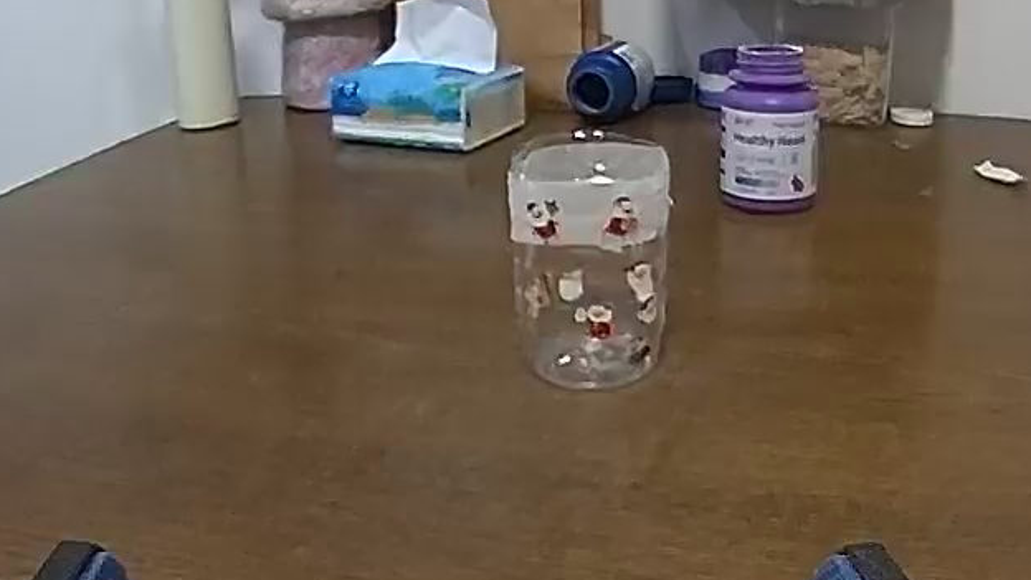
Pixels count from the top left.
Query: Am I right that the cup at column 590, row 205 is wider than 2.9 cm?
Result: yes
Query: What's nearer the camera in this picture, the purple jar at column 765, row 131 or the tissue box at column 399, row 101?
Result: purple jar
